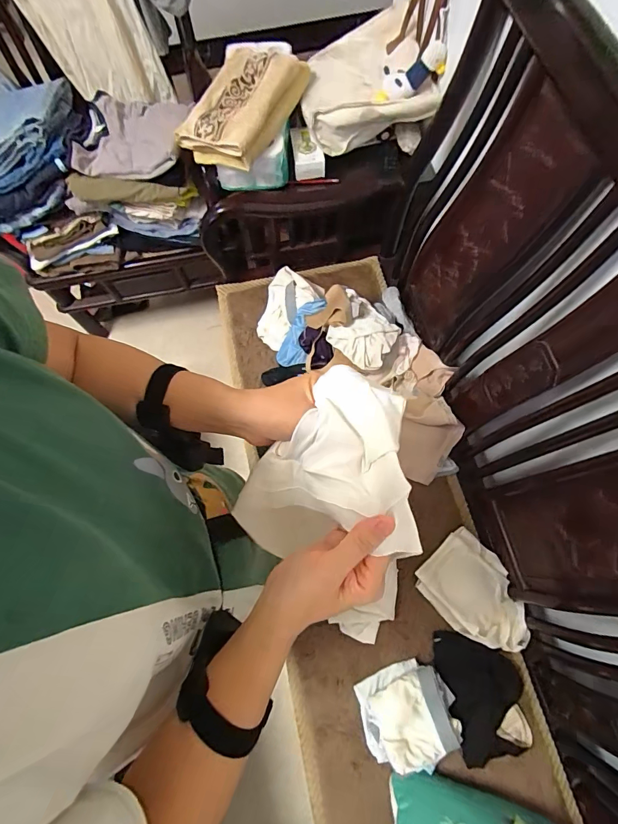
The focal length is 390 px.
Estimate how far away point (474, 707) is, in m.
0.781
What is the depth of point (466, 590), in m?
0.839
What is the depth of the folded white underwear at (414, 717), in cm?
78.4
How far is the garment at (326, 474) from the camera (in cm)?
35.1
